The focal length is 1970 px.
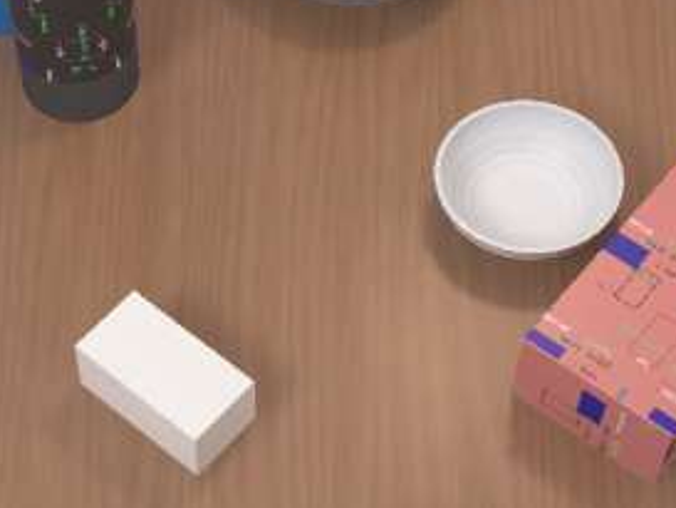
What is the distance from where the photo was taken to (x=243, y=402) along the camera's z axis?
1.101m

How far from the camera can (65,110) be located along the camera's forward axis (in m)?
1.233

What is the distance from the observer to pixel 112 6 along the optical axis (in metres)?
1.169

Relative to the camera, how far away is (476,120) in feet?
3.979

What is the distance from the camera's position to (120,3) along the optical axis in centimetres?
117.5
